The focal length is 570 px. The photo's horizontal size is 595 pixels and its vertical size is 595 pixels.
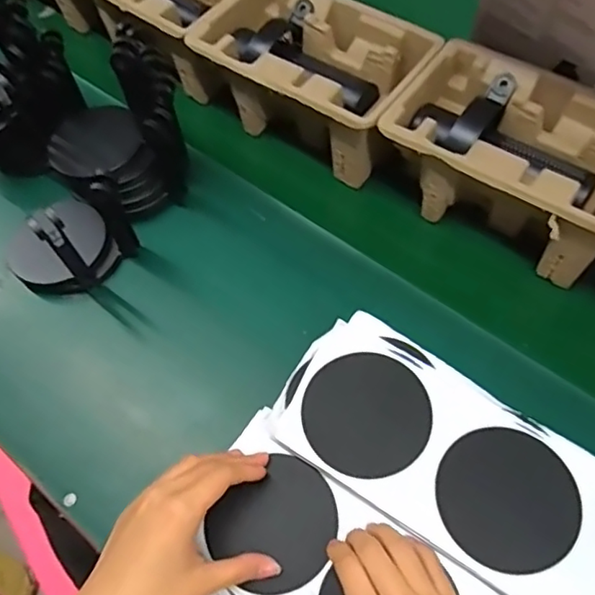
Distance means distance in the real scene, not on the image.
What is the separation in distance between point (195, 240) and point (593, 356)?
1.330 feet

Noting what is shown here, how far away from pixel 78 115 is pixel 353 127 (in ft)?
0.970

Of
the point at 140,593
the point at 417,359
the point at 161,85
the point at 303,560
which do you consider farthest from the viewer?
the point at 161,85

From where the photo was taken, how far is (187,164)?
58.7cm

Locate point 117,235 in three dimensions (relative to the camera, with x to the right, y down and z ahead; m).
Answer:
(-0.181, -0.062, 0.576)

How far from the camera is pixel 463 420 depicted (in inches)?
16.51

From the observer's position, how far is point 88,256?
1.908 feet

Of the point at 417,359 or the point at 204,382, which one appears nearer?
the point at 417,359

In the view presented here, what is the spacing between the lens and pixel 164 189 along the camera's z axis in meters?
0.588

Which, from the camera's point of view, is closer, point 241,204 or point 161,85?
point 161,85

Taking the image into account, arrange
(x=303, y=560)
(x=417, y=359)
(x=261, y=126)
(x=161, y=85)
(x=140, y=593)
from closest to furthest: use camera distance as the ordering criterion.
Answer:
(x=140, y=593), (x=303, y=560), (x=417, y=359), (x=161, y=85), (x=261, y=126)

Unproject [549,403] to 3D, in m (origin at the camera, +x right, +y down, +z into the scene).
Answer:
(0.226, 0.096, 0.518)

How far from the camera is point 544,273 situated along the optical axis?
54.2 cm

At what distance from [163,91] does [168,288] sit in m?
0.190

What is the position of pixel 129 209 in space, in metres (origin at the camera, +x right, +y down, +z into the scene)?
(-0.171, -0.089, 0.579)

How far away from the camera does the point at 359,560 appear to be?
362 millimetres

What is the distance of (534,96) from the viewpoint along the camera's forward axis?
0.545 meters

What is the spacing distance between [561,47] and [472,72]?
0.091 metres

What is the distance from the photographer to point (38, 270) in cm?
54.2

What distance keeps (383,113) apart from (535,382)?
280 mm

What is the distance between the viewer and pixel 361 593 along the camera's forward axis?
35.1 cm

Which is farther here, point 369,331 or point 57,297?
point 57,297

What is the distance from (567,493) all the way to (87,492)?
1.209ft
